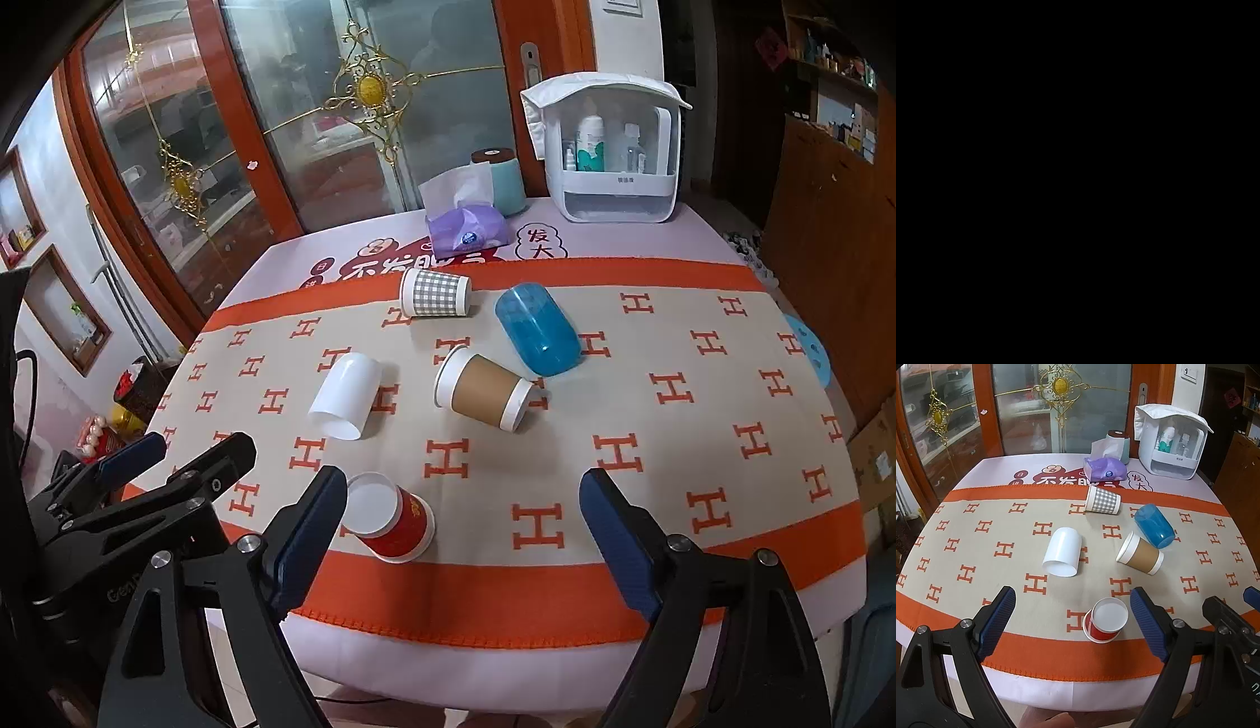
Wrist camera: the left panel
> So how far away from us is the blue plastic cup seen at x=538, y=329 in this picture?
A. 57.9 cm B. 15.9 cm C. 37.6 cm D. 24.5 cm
C
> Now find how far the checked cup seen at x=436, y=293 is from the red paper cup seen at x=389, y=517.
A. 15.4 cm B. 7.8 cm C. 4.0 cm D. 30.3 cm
D
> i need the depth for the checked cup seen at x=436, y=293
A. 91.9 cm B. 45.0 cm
B
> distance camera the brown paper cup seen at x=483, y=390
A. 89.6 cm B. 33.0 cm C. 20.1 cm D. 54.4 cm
B
